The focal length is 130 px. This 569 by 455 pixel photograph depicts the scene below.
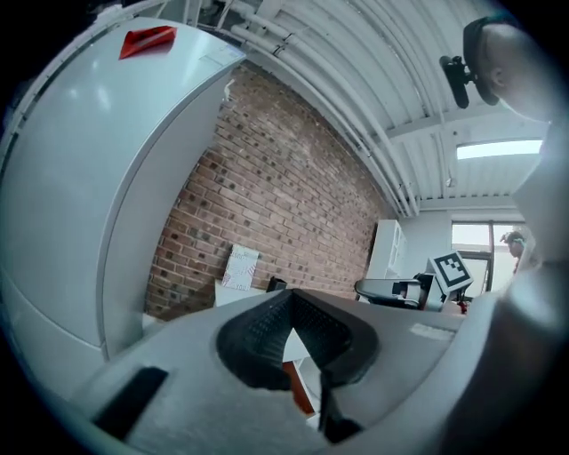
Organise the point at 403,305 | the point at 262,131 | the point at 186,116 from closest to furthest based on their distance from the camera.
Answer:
1. the point at 403,305
2. the point at 186,116
3. the point at 262,131

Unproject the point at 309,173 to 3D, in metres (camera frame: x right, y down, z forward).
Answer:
(0.185, -0.450, 1.134)

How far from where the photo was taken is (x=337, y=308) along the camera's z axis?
0.245 ft

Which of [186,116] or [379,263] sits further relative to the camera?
[379,263]

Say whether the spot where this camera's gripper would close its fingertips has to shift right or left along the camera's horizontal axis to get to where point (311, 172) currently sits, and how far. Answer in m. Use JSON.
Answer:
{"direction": "right", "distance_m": 0.194}

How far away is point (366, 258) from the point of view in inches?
66.88

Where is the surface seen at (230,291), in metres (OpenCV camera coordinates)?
(-0.328, 0.376, 0.676)

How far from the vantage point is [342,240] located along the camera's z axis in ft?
4.557

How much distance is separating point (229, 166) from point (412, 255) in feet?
10.494

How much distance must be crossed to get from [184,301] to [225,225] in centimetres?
55.2

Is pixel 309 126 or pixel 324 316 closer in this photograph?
pixel 324 316

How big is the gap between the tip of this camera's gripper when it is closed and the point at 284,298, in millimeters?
19

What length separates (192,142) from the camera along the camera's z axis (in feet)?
1.297

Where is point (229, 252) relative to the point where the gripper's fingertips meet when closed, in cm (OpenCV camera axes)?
(-38.2, 12.6, 68.8)

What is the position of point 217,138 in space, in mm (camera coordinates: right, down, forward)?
(-469, -568, 728)

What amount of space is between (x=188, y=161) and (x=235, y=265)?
1.978 ft

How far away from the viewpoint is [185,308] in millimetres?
628

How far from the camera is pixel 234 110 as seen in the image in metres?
0.765

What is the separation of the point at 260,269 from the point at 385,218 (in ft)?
7.367

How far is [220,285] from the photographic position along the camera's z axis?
68.4 centimetres

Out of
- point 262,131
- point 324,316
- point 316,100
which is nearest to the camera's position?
point 324,316

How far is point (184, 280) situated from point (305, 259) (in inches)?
35.38

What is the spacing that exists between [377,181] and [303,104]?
1608 mm

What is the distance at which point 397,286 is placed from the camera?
0.549ft

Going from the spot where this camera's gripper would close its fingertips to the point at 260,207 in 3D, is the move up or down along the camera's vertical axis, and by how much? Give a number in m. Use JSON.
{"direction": "up", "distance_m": 0.172}

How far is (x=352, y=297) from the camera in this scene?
1553mm

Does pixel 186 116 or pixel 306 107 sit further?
pixel 306 107
